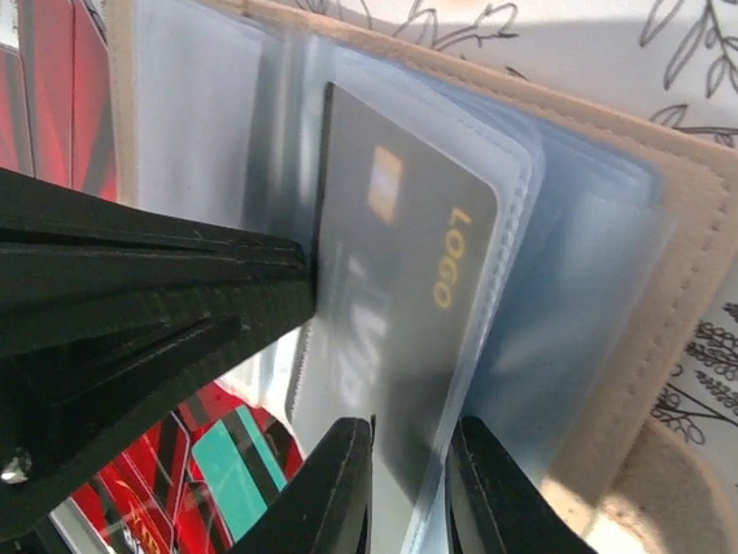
Drag the card holder located at (647, 219) horizontally toward the nearest side edge of the frame. Which of its sides is at the back, left or right?

Left

With col = 1 - int(2 * x / width), which index would the red VIP card located at (44, 8) get, column 0 or column 1?

Column 1

